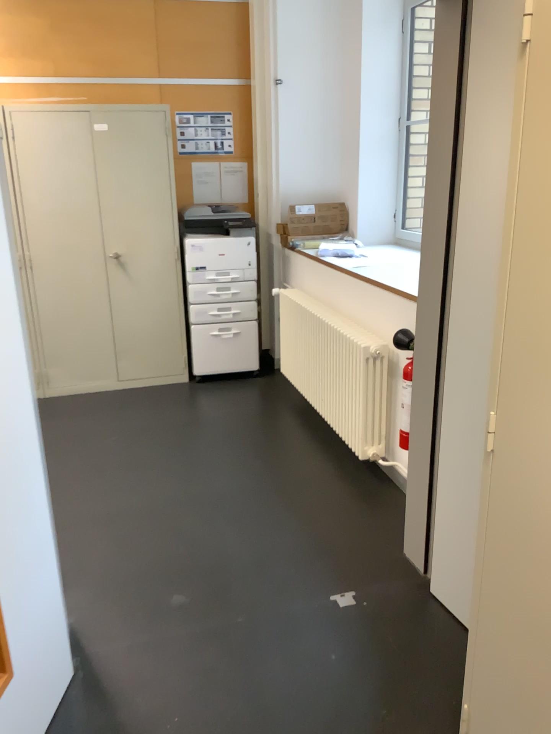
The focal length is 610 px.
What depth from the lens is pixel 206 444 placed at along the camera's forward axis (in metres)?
3.51

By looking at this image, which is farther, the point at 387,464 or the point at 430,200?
the point at 387,464

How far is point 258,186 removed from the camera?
4625 mm

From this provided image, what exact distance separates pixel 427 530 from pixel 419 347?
0.68 meters

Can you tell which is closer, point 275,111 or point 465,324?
point 465,324

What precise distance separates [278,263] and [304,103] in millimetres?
1136

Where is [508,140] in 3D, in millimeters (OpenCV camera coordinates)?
(435, -407, 1145)

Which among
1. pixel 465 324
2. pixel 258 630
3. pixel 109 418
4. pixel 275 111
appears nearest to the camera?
pixel 465 324

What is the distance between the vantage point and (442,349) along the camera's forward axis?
6.70 ft

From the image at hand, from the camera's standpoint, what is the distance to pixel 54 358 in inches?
167

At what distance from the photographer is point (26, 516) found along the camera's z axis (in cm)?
159

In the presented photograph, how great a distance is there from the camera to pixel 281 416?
3.89 meters

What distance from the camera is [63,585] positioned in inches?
90.7

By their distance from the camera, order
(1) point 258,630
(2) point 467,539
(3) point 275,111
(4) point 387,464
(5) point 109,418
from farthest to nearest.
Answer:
1. (3) point 275,111
2. (5) point 109,418
3. (4) point 387,464
4. (1) point 258,630
5. (2) point 467,539

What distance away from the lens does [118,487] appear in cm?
304

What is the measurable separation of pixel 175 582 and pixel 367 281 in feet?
5.74

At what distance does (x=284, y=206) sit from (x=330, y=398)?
1.75 m

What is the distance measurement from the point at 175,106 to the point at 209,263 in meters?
1.21

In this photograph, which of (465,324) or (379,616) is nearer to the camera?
(465,324)

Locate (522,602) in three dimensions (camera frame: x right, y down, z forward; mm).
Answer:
(509, 500, 1263)

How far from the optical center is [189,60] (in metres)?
4.39

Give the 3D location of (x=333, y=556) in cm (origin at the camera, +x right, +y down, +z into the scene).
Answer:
(23, 79, 246)

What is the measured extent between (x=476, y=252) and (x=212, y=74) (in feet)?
11.2
